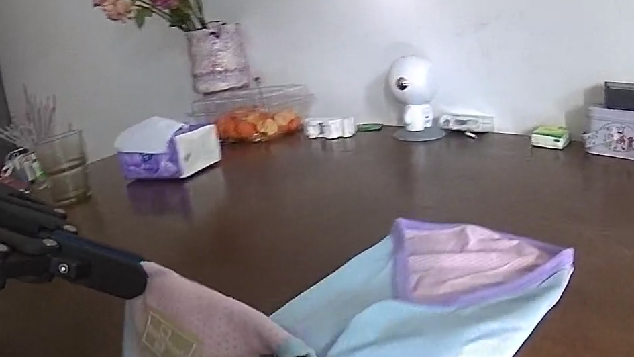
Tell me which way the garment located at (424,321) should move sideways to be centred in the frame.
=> left
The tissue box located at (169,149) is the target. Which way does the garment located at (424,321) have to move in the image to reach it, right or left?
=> left
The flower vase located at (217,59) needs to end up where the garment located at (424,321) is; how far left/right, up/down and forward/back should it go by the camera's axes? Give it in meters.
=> right: 0.224 / down: 0.451 / back: 0.739
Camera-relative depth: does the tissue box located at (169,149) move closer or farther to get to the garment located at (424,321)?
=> closer
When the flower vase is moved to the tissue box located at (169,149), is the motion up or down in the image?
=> down
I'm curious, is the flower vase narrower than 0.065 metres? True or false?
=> False.
